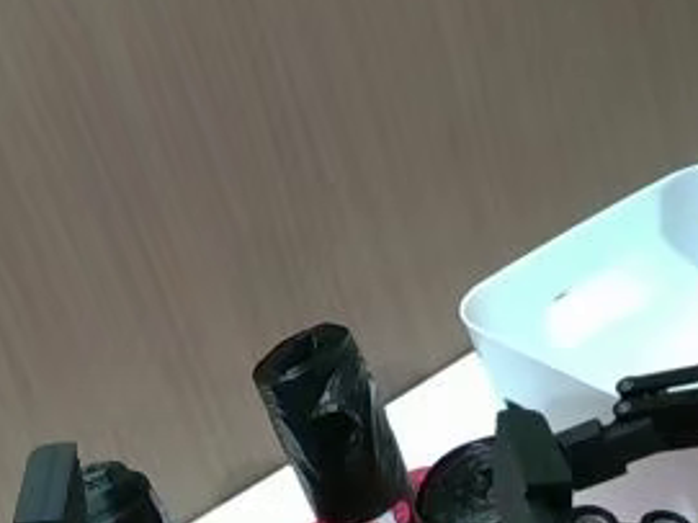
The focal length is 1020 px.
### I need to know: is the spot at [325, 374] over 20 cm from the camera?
yes

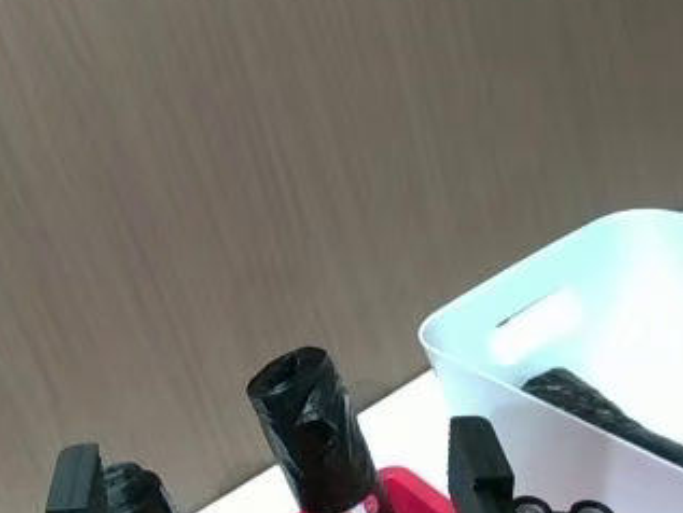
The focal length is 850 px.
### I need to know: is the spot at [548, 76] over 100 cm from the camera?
no

